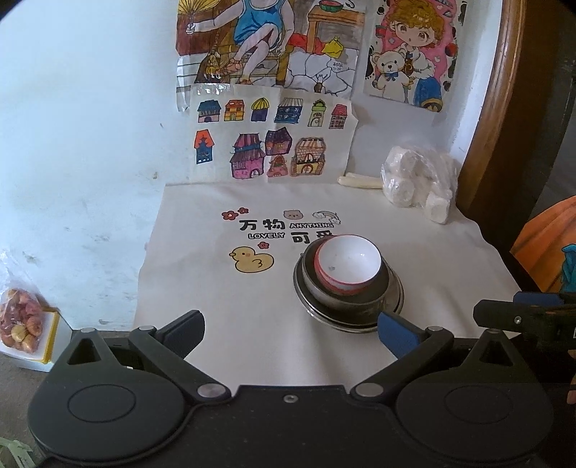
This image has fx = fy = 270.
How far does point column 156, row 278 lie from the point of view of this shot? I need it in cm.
~37.2 cm
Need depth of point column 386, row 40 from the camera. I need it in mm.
~440 mm
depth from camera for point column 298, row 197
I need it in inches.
~23.3 in
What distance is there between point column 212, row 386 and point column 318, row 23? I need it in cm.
~59.9 cm
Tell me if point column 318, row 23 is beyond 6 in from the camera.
yes
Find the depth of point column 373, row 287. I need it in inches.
~13.3 in
